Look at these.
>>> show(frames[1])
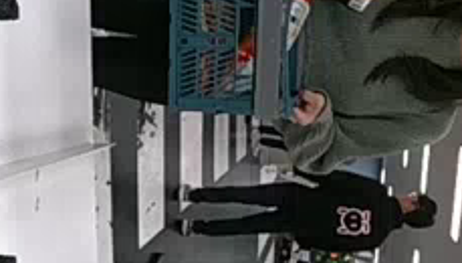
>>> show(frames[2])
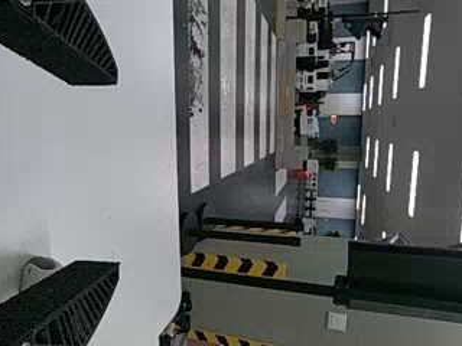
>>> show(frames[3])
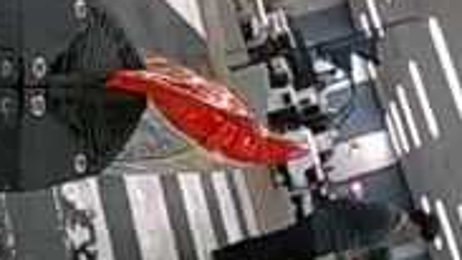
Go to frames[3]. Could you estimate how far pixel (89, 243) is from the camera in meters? Approx. 2.60 metres.
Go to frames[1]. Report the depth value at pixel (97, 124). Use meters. Approx. 2.08 metres.
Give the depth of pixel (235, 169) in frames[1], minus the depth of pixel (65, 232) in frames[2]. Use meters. 4.75 metres.
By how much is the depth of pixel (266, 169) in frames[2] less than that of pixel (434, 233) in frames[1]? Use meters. 1.49 metres.
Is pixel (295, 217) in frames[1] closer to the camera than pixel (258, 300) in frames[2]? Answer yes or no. No.
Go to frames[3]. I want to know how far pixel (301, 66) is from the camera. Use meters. Approx. 9.95 metres.
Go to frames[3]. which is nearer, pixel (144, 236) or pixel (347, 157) Pixel (144, 236).
